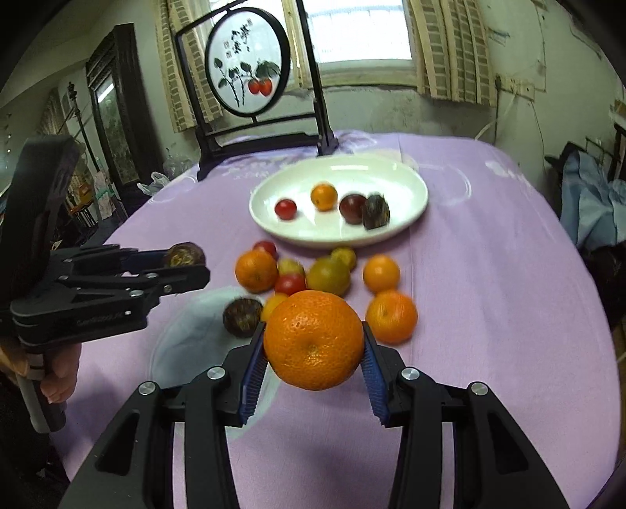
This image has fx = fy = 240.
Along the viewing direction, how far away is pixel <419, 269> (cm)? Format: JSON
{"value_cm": 23.7}

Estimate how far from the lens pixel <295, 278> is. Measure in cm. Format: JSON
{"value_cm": 22.8}

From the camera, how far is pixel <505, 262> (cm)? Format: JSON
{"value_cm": 21.2}

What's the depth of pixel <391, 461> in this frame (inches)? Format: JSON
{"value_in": 4.7}

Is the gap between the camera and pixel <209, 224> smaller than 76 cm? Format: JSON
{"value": true}

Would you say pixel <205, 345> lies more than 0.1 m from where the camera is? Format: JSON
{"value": true}

